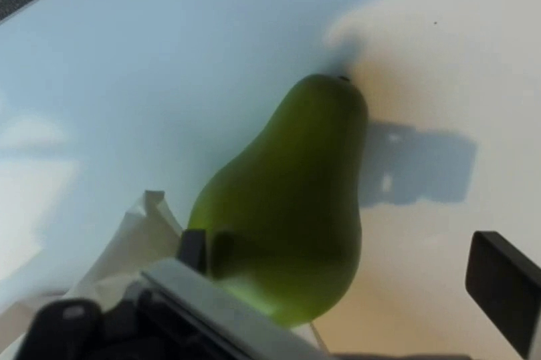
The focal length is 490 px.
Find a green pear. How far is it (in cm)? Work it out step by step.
Pixel: (275, 206)
Edges: (244, 149), (359, 251)
Span in the image = sqrt((359 - 244)^2 + (251 - 149)^2) = 154 px
True span ≈ 5.4 cm
Distance = focal length * true span / span in the image = 490 * 5.4 / 154 = 17.2 cm
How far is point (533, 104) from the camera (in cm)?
20.3
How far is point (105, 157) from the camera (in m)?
0.207
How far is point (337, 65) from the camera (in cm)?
19.3
